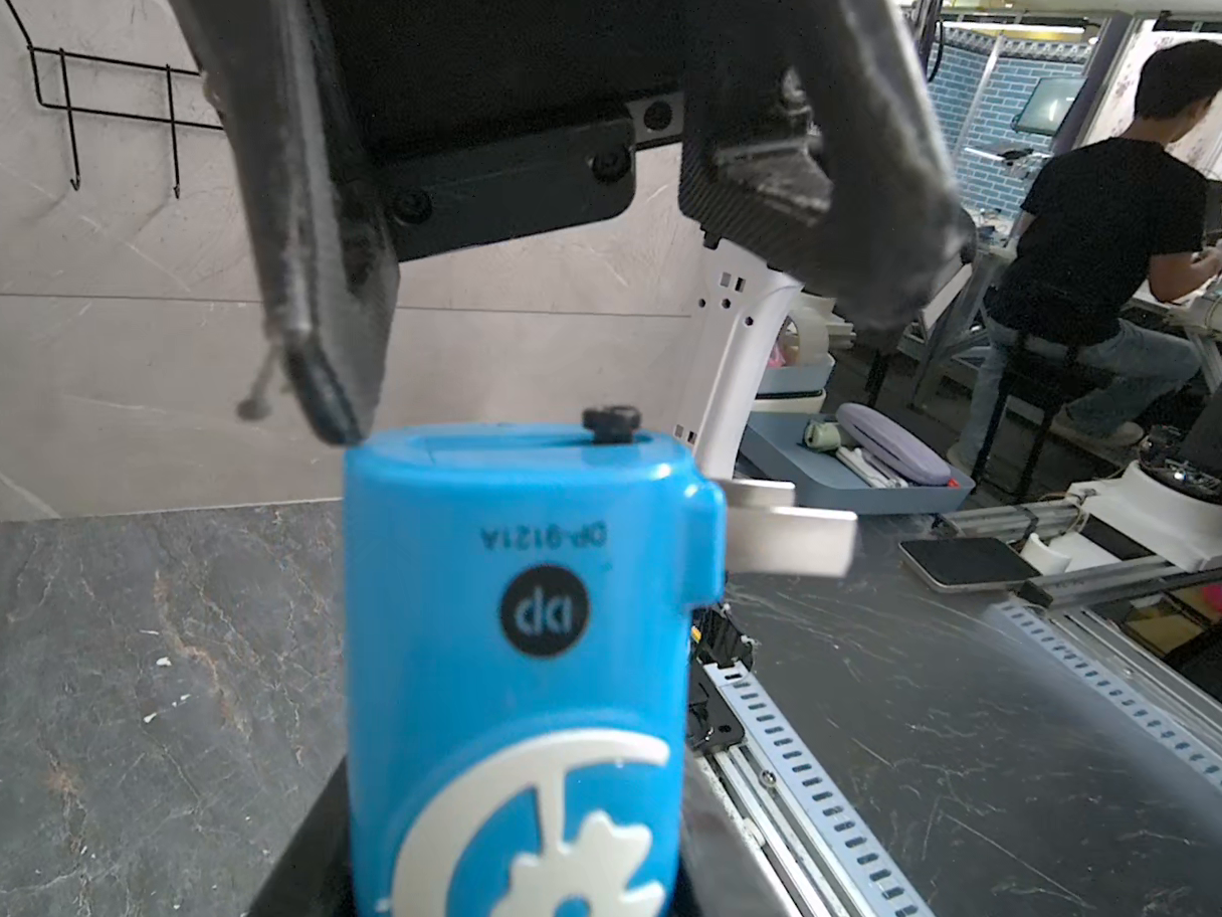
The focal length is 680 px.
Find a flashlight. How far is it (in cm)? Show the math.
Location: (512, 667)
Opposite edges: (348, 730), (684, 730)
Span in pixels = 684 - 348 = 336 px
Physical span: about 3.3 cm
Distance = focal length * physical span / span in pixels = 680 * 3.3 / 336 = 6.7 cm
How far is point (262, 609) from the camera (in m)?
0.571
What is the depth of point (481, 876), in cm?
6.3
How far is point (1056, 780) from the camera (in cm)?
54.2
